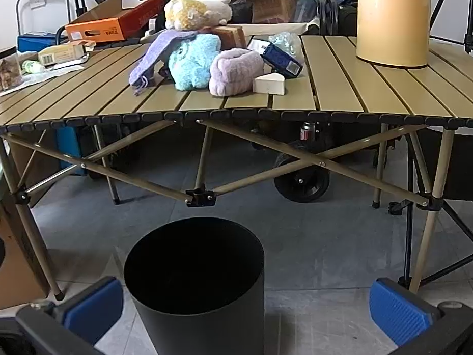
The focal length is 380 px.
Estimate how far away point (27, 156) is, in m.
1.16
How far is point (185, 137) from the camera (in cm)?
159.3
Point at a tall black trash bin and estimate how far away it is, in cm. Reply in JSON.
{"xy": [194, 275], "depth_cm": 70.3}
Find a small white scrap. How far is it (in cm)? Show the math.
Pixel: (271, 82)
Endpoints: (253, 83), (284, 83)
Size in the image = 284 − 253 = 31 px
Physical size ≈ 4.3 cm
Depth = focal length × physical size / size in the image = 380 × 4.3 / 31 = 52.7 cm
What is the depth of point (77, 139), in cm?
129.0
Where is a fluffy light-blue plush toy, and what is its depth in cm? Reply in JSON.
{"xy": [191, 59], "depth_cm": 52.3}
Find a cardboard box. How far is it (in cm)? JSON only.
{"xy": [107, 22], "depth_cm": 95.4}
